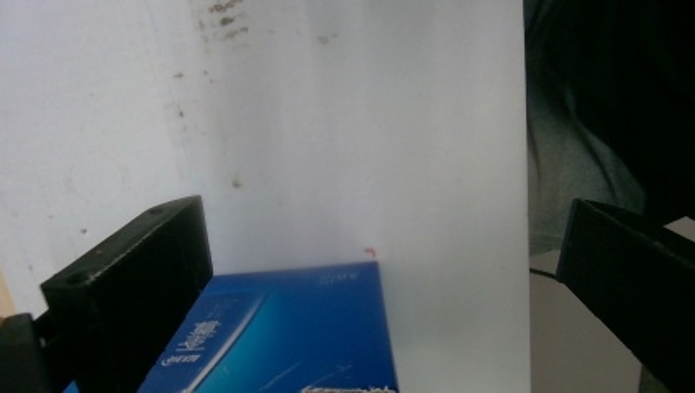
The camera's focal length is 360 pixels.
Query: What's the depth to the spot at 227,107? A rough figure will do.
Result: About 12 in.
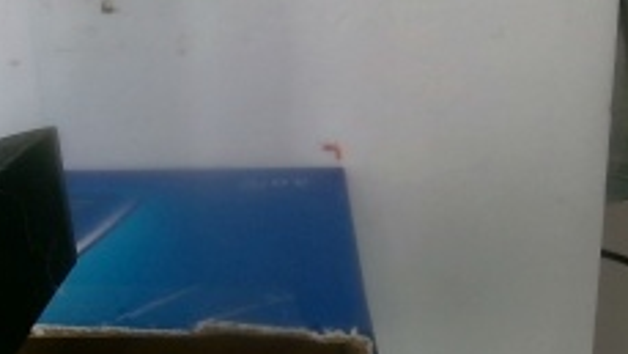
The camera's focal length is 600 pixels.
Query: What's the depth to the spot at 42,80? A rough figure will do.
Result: About 12 in.
